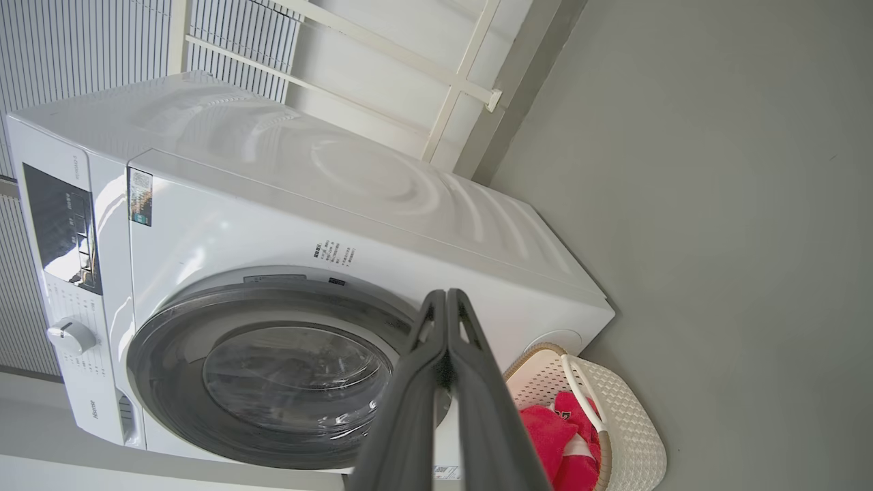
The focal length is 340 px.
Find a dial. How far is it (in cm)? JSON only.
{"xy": [72, 335], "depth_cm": 44.5}
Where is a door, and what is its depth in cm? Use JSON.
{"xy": [287, 374], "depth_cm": 59.9}
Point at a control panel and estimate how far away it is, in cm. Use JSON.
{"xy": [62, 231], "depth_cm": 37.9}
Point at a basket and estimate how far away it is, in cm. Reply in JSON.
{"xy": [627, 423], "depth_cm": 41.4}
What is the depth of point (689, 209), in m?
0.511
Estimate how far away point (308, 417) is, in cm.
65.5
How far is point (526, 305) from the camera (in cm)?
51.7
